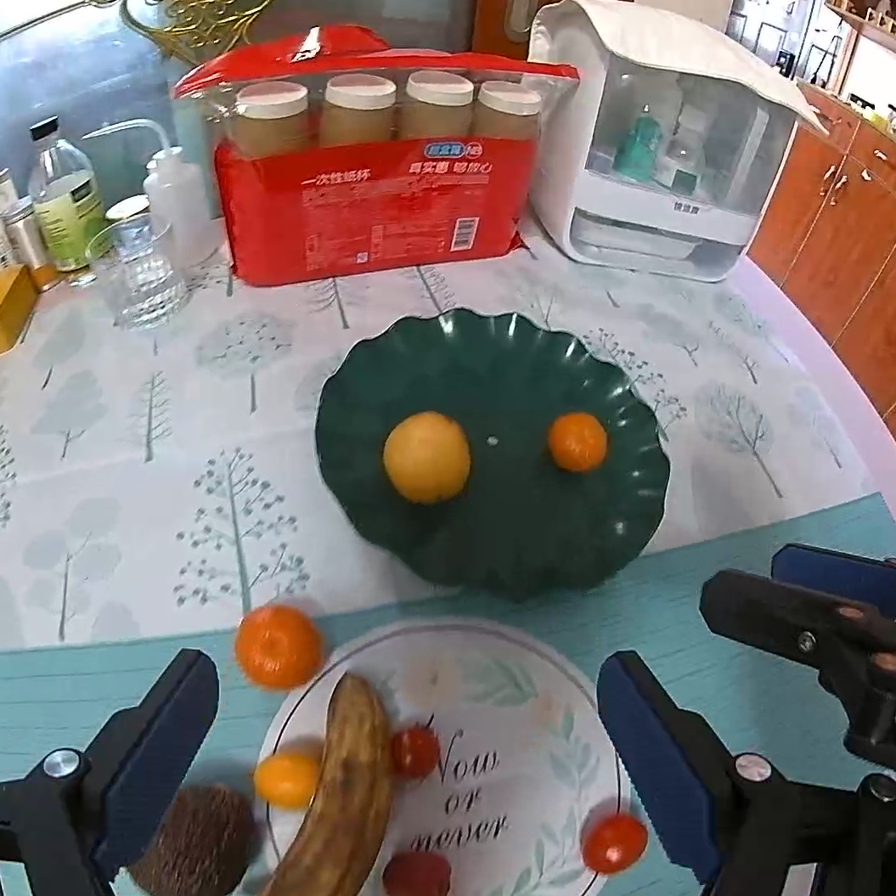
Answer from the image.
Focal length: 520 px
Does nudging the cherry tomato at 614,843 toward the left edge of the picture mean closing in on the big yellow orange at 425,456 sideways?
Yes

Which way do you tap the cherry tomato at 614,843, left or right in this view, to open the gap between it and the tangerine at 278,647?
Right

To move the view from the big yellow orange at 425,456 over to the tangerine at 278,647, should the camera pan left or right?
Left

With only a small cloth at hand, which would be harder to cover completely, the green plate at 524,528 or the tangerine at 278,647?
The green plate

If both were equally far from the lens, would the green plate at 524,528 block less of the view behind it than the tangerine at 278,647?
No

